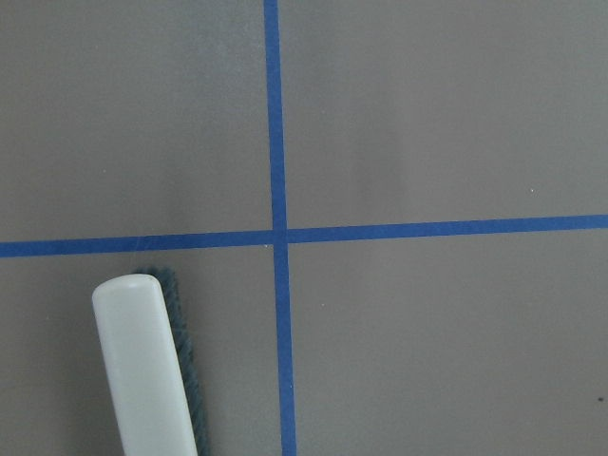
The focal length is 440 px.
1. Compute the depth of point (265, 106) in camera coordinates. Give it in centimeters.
~30.1 cm
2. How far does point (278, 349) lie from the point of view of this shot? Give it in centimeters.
~29.9 cm
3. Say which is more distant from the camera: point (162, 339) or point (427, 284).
point (427, 284)
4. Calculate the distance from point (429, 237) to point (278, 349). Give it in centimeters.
~13.0 cm
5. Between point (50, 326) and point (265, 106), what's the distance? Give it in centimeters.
~20.3 cm
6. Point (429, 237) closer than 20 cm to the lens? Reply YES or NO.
NO
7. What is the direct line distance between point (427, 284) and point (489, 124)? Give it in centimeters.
~12.3 cm
